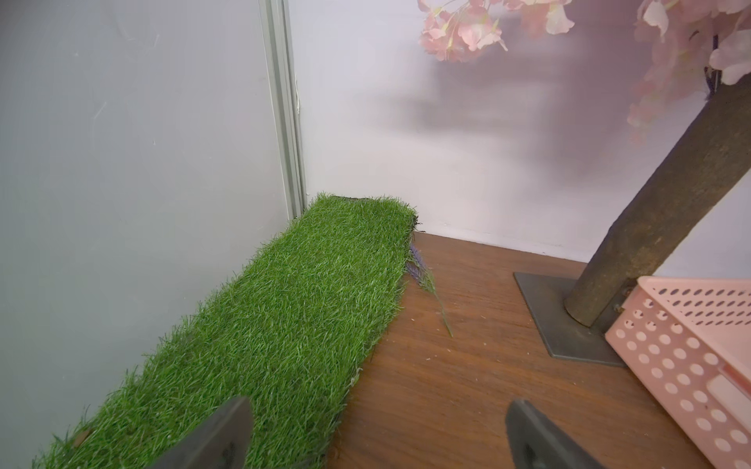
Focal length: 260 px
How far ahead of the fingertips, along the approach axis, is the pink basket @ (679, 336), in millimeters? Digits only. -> 119
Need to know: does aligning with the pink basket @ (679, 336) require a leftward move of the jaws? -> no
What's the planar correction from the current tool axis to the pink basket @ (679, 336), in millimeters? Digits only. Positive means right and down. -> 285, 96
